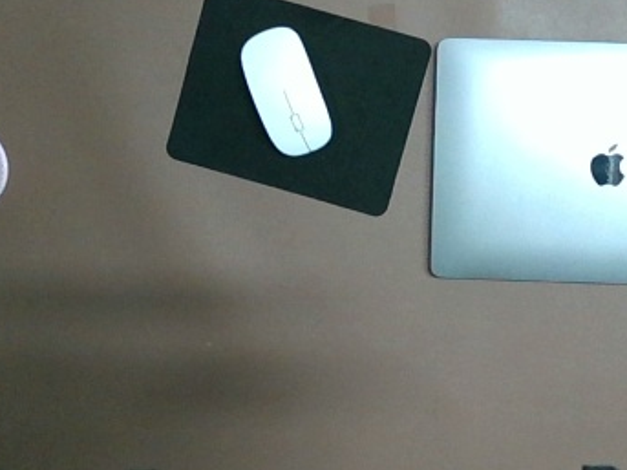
(1) Looking at this photo, what's the depth of the point at column 441, row 439?
Solution: Approx. 25.5 in.
(2) Are the camera and the point at column 308, row 64 separated by more than 40 in? Write 1 for yes and 0 for no.
Solution: 0
(3) Estimate depth: the point at column 141, row 117.
Solution: Approx. 26.3 in.
(4) How far away from the viewer does the point at column 253, row 242 sit?
Solution: Approx. 26.0 in.
(5) dist the point at column 209, row 214 to the point at column 138, row 81?
Solution: Approx. 5.3 in.
(6) Camera-to-point at column 174, row 258 range?
Solution: Approx. 26.6 in.
